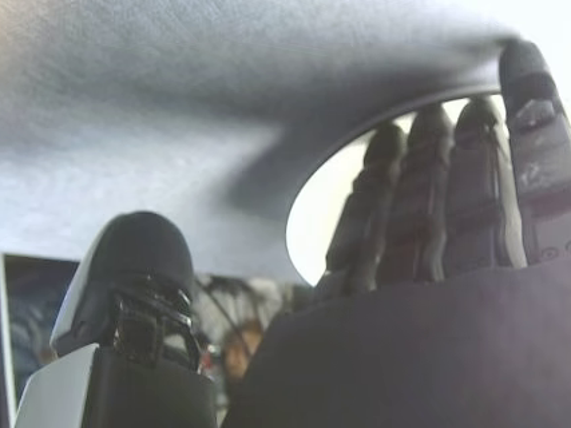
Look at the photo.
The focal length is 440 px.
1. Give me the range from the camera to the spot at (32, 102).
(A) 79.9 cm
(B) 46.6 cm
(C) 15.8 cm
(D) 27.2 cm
(C)
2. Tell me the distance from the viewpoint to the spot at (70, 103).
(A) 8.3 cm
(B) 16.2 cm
(B)
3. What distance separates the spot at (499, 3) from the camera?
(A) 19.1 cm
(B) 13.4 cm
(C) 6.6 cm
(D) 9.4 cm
(B)
